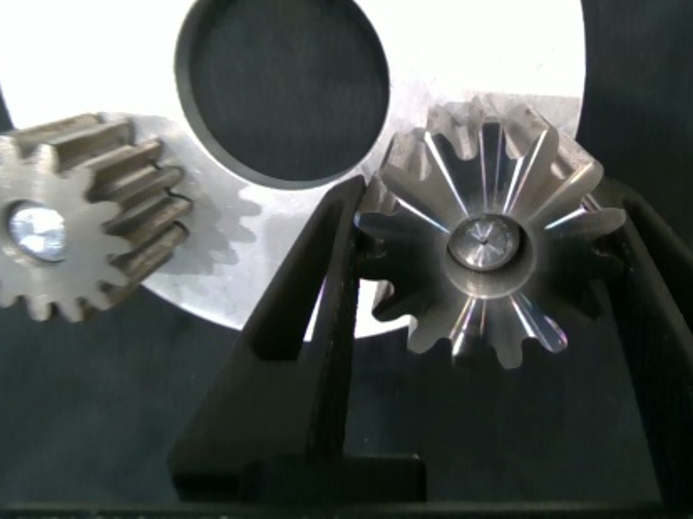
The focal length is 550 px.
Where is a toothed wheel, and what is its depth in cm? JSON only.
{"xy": [64, 211], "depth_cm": 10.8}
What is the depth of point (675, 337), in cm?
7.9
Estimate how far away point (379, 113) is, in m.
0.132
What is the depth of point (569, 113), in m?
0.122
